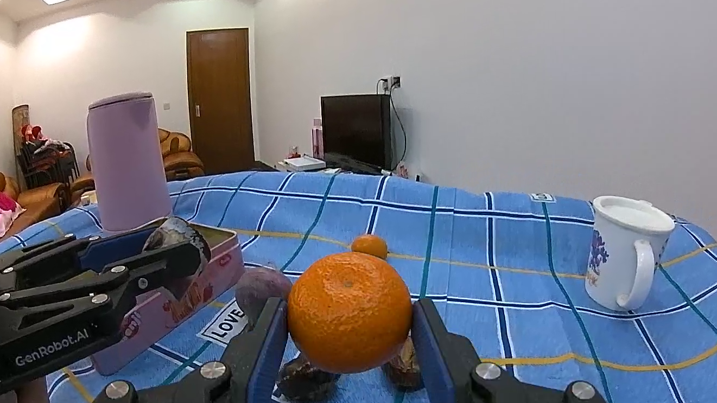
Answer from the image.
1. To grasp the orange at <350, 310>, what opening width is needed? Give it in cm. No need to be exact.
4
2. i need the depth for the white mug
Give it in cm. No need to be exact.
22
